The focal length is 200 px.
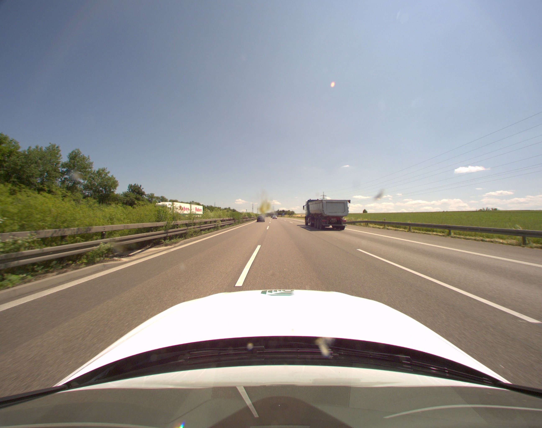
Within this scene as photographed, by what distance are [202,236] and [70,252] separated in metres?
8.63

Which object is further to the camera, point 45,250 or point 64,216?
point 64,216

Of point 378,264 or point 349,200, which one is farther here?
point 349,200

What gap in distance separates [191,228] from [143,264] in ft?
20.9

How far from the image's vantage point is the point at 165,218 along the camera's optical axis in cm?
1088

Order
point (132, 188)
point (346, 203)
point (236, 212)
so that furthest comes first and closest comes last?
point (132, 188) > point (236, 212) > point (346, 203)

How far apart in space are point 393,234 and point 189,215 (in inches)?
599

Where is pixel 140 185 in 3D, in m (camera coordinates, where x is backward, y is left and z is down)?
(-48.88, 32.40, -6.45)

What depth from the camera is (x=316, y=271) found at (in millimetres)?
5361

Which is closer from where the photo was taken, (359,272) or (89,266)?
(359,272)

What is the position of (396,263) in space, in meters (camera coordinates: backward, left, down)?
(-6.24, -3.74, 1.55)

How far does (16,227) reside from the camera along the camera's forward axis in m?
4.61

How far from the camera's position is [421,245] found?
9382 mm

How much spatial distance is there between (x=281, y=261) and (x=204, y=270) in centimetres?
240

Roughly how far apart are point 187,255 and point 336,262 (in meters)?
5.56

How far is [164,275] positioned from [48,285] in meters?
2.32

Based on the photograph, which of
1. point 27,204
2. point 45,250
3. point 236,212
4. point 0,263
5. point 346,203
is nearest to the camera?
point 0,263

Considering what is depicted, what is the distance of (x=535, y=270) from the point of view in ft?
17.2

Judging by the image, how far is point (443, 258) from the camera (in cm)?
683

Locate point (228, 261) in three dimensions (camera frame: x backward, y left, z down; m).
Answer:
(-6.71, 1.52, 1.59)

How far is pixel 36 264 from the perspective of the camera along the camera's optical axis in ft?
16.8

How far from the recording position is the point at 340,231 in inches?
687

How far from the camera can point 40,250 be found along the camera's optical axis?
4.84 meters
